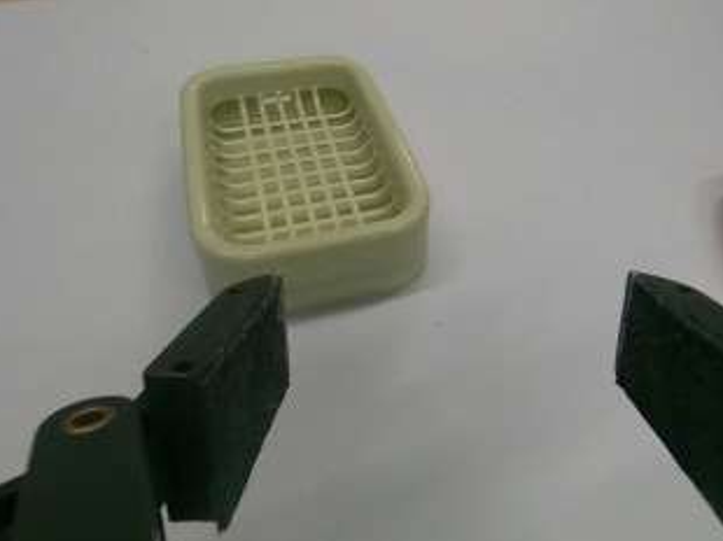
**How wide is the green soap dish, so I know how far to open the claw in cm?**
roughly 8.7 centimetres

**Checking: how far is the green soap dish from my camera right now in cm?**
roughly 21.7 centimetres

